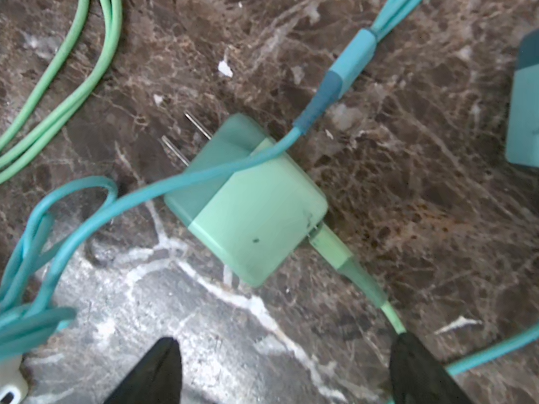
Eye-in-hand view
1. If the goal is clearance from the two-tone green charger plug located at (251, 213), is the correct sideways move for the gripper right or left?
Right
2. gripper goes 0.05m forward, fingertips past the two-tone green charger plug located at (251, 213)? Answer yes or no.
Yes
